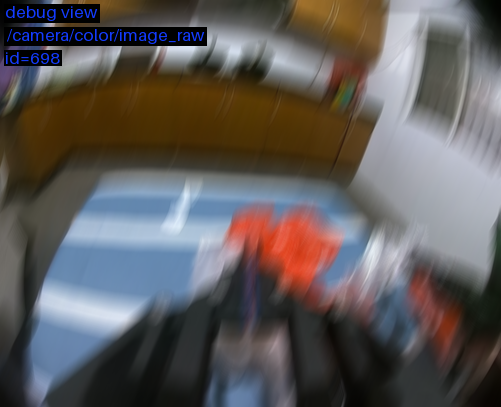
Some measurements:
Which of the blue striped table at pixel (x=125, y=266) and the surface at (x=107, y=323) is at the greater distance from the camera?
the blue striped table at pixel (x=125, y=266)
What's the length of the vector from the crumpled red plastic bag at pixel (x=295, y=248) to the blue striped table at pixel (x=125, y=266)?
20.3 centimeters
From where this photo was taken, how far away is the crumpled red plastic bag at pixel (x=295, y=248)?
14.7 centimeters
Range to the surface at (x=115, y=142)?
127.6 centimeters
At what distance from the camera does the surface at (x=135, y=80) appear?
103.5 centimeters
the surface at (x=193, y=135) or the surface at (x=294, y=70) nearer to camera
the surface at (x=193, y=135)
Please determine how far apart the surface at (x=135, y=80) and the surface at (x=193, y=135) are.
68.1 centimeters
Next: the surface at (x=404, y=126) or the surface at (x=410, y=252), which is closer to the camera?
the surface at (x=410, y=252)
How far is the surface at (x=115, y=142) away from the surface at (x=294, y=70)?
190.9 centimeters
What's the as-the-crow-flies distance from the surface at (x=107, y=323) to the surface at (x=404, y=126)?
215.3 centimeters
